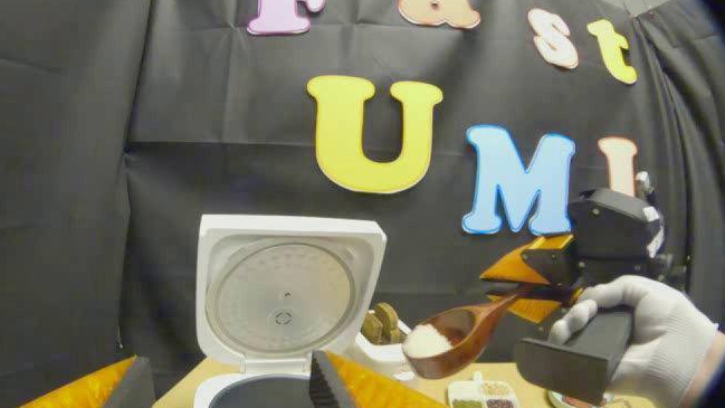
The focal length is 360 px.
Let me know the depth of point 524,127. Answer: 101 cm
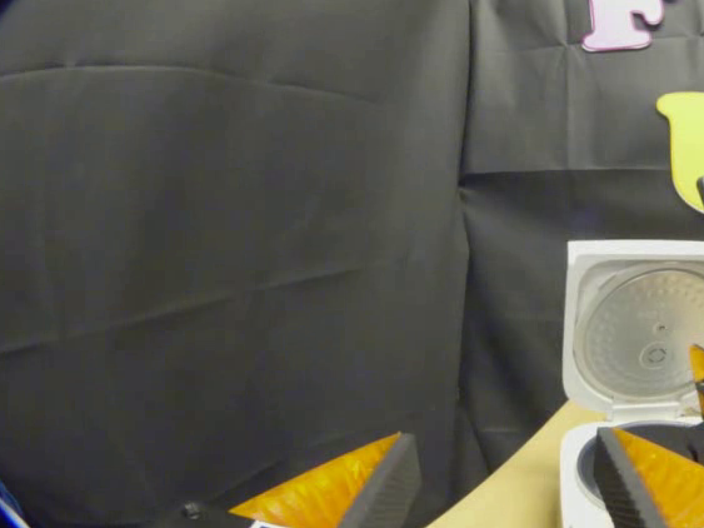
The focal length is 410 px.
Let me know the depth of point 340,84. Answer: 83 cm
